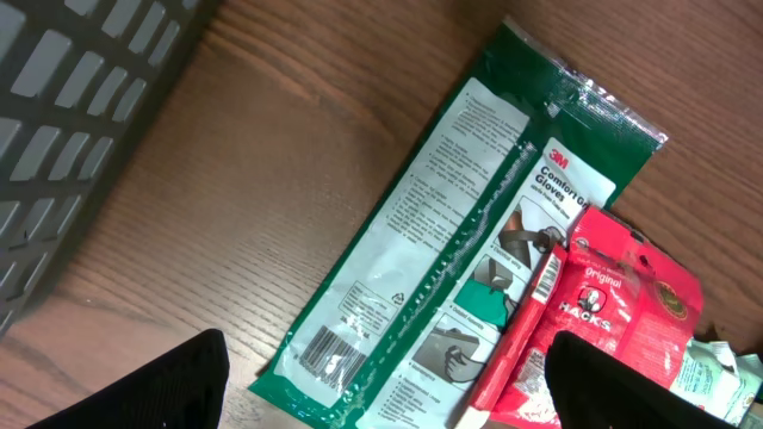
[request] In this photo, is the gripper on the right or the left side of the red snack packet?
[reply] left
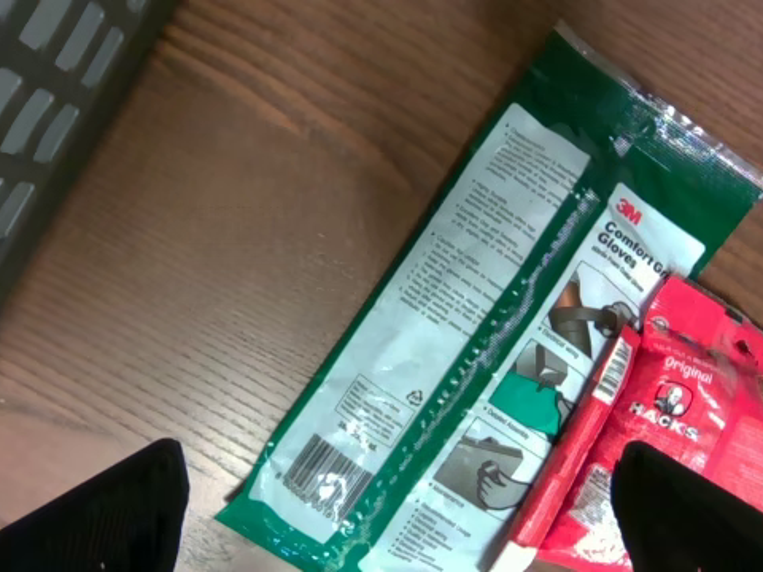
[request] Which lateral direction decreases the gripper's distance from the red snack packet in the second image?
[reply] right
